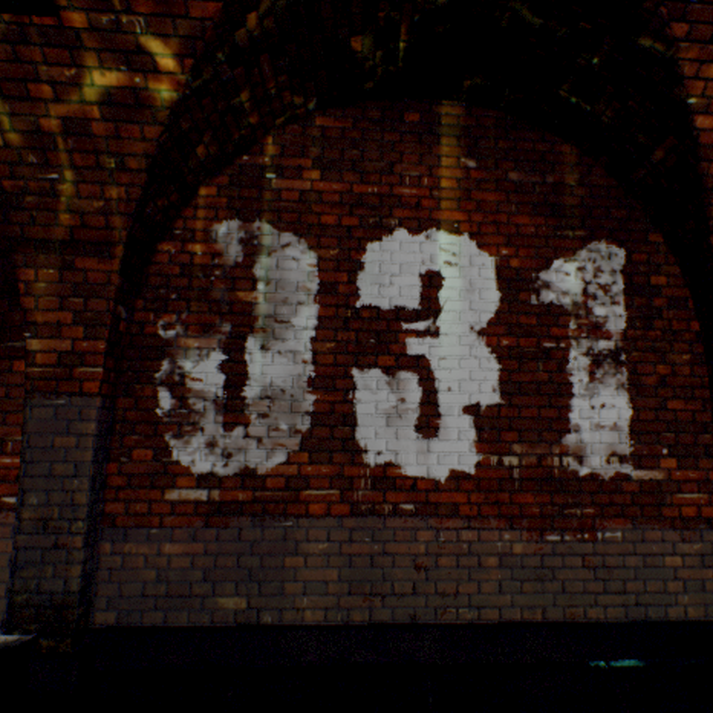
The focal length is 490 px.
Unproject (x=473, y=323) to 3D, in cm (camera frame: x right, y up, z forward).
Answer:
(92, 26, 376)

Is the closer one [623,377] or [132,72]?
[132,72]

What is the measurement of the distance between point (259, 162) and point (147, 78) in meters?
0.99

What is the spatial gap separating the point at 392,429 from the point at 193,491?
58.6 inches

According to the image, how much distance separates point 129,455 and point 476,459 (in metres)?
2.51

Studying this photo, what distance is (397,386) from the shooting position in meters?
3.69

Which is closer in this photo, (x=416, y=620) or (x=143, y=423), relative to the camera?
(x=416, y=620)

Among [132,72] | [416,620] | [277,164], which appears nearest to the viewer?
[132,72]

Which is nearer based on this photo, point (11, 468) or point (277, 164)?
point (11, 468)

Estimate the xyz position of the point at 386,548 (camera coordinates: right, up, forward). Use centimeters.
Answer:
(22, -139, 348)

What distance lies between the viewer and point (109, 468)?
143 inches

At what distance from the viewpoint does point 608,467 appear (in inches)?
139

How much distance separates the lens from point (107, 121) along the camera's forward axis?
10.9 ft

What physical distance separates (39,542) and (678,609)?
14.8 feet

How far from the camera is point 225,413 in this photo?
369 centimetres

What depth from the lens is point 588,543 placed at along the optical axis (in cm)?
344

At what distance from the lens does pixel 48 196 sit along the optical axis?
3505mm

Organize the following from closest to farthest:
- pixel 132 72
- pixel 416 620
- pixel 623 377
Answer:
pixel 132 72 → pixel 416 620 → pixel 623 377

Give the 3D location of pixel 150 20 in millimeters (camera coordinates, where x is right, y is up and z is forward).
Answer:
(-1140, 1884, 3006)

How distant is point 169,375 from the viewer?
147 inches

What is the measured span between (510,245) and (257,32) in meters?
2.23

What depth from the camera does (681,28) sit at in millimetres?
2792

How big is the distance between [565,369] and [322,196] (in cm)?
234
